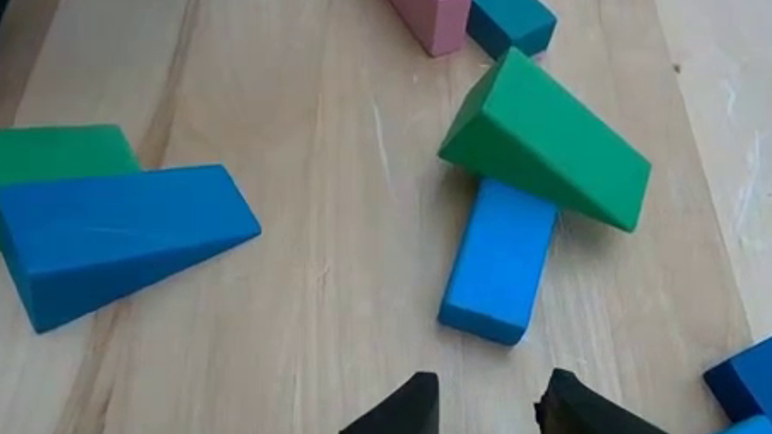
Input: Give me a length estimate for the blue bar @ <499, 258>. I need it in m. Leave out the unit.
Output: 0.047
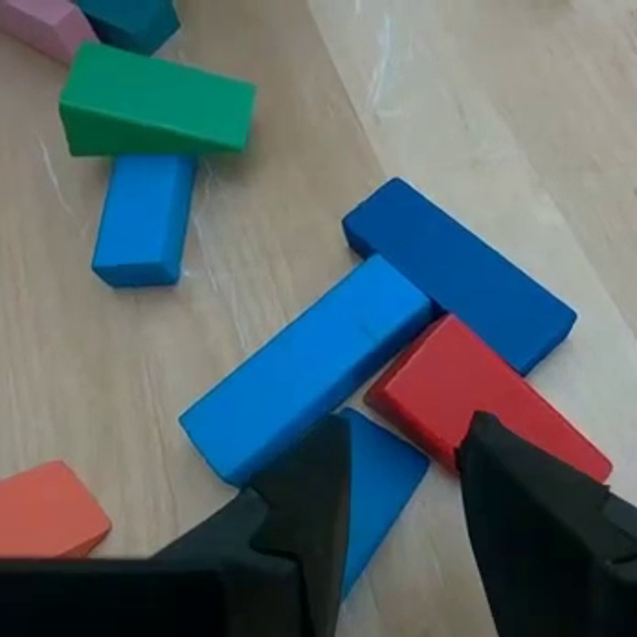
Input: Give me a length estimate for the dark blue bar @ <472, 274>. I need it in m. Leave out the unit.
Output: 0.072
